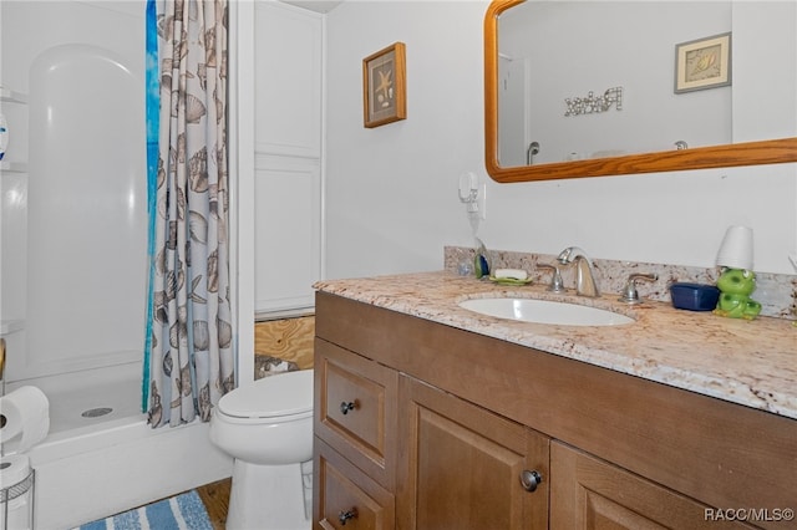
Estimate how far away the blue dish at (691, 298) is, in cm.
98.8
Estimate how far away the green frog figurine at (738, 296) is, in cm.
93.1
